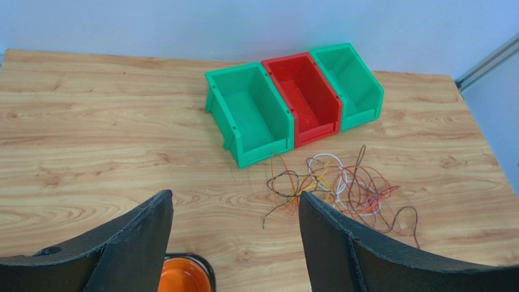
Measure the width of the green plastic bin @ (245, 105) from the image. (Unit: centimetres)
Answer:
approximately 13.0 cm
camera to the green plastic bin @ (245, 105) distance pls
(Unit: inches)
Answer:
approximately 24.2 in
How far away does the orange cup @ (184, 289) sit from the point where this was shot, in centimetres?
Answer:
approximately 42.8 cm
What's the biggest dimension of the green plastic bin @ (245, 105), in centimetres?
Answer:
approximately 18.3 cm
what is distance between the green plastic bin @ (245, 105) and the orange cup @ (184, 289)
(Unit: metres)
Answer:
approximately 0.373 m
